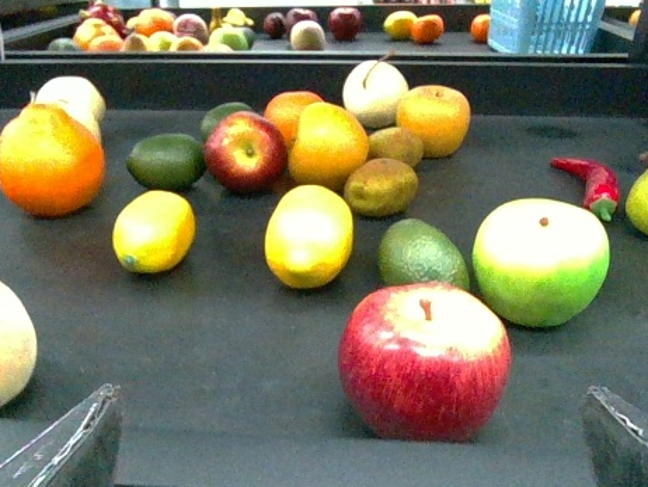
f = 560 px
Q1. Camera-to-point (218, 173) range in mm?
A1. 573

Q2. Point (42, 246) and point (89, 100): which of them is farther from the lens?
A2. point (89, 100)

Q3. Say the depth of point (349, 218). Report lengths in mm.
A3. 450

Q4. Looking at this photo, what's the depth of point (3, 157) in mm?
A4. 495

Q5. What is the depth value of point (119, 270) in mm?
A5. 449

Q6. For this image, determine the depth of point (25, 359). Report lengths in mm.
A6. 293

